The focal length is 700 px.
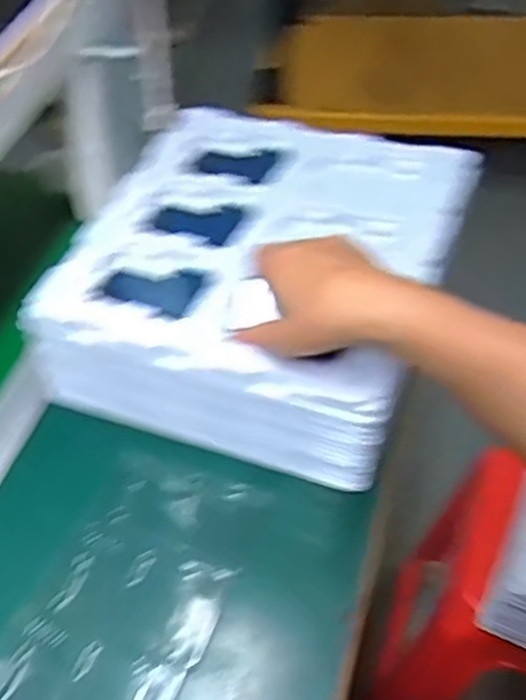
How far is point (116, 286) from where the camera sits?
0.57 meters

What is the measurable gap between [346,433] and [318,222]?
0.21 meters

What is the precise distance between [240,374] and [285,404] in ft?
0.13

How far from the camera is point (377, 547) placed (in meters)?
0.47

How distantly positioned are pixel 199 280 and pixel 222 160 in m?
0.16

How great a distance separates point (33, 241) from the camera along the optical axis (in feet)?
2.98

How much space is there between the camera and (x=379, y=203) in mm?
646

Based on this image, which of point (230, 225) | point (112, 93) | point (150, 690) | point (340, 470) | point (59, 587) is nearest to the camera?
point (150, 690)

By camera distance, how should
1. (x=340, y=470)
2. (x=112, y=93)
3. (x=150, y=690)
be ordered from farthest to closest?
(x=112, y=93), (x=340, y=470), (x=150, y=690)

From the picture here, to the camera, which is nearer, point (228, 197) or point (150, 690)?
point (150, 690)

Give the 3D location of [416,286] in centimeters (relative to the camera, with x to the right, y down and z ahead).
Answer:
(9.0, -3.5, 44.8)

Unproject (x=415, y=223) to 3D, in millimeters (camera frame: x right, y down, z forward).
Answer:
(122, -99, 626)

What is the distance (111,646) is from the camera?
1.450 feet

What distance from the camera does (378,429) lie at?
494 millimetres

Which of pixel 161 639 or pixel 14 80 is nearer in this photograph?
pixel 161 639

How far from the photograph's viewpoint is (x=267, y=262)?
50.8 centimetres

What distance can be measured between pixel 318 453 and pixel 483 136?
1665 mm

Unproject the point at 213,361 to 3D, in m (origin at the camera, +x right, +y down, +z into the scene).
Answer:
(-0.036, 0.010, 0.510)

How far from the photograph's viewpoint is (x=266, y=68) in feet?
6.44

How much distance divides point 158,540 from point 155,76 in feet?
1.50

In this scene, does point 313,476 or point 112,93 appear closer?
point 313,476

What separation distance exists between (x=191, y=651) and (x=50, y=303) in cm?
27.9

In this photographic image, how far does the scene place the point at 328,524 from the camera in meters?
0.54
